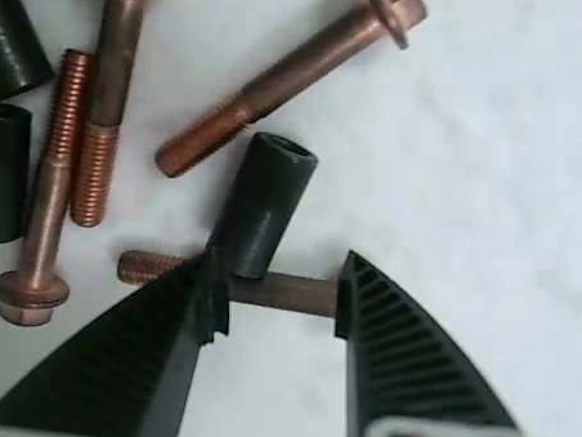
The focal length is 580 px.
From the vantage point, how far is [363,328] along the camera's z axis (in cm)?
11.1

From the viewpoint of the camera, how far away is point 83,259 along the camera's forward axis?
6.37 inches

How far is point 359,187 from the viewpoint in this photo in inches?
6.04

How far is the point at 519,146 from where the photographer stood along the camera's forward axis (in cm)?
14.9

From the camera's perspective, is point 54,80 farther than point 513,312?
No

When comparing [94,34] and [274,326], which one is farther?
[274,326]

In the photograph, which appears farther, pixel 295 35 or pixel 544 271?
pixel 544 271

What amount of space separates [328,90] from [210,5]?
0.117ft

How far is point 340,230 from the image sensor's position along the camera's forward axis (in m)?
0.158

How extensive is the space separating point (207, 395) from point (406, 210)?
81 millimetres

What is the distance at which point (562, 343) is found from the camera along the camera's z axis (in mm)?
168

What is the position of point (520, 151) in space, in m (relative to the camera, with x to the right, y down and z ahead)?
(0.058, -0.017, 0.149)

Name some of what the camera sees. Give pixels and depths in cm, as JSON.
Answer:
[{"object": "black sleeve", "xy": [265, 206], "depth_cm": 13.9}]

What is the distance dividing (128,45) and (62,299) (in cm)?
7.0

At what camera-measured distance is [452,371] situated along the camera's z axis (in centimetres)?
9.8

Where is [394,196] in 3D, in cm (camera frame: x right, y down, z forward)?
(2.7, -0.6, 15.4)

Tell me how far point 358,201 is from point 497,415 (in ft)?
0.246

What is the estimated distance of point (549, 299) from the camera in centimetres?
16.4
